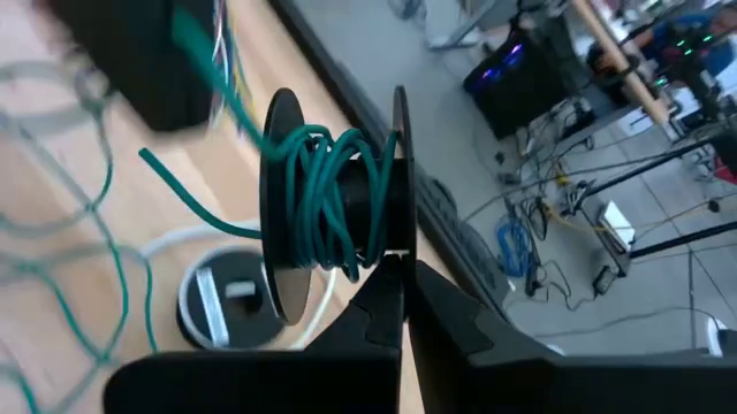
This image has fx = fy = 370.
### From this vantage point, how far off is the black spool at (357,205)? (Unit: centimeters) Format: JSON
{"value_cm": 11.4}

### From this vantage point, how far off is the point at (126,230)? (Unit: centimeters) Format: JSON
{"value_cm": 24.4}

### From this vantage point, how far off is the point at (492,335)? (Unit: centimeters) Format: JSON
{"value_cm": 6.3}

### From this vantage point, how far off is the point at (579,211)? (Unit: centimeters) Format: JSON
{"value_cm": 247.6}

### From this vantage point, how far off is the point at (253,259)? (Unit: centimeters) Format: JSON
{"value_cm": 25.5}

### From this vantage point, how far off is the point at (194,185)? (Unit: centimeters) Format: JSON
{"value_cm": 28.4}

